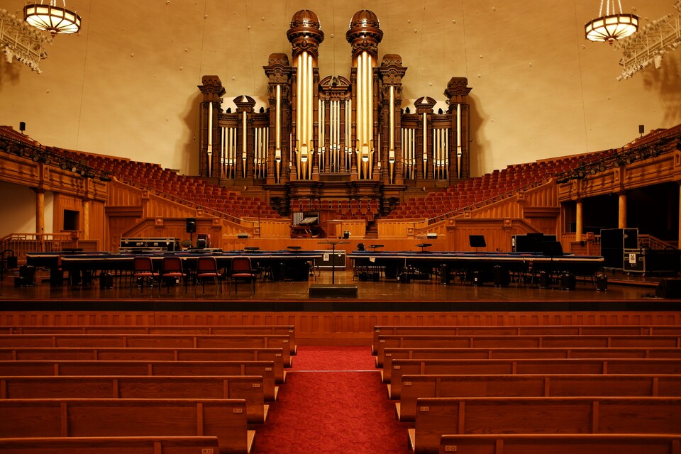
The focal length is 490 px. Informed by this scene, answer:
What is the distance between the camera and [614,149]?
14.5 m

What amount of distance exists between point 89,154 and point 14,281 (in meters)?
8.53

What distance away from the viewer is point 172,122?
18484 millimetres

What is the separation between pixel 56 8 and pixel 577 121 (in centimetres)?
1508

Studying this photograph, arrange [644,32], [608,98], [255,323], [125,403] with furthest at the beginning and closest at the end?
[608,98]
[644,32]
[255,323]
[125,403]

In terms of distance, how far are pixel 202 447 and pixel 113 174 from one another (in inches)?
554

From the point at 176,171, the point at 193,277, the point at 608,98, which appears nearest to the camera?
the point at 193,277

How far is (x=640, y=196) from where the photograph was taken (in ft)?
46.1

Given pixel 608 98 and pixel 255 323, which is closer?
pixel 255 323

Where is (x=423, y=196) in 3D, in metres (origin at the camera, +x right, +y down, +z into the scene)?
(2.85, -1.03, 16.75)

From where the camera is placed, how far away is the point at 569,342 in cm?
398

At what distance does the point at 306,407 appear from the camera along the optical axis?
3570 mm

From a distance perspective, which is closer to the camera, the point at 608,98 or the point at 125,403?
the point at 125,403

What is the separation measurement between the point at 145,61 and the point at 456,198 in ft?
39.9

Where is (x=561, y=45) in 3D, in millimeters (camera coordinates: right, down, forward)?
(7413, -6104, 16422)

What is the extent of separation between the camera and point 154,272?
7785mm

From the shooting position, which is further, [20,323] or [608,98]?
[608,98]

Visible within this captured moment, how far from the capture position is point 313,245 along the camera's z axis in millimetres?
12383

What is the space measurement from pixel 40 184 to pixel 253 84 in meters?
9.58

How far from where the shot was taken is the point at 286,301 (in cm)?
626

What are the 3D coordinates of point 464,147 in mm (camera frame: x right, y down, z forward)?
(4445, -2866, 17578)

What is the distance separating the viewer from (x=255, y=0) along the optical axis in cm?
1853

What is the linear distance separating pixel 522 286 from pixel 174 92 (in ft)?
49.1
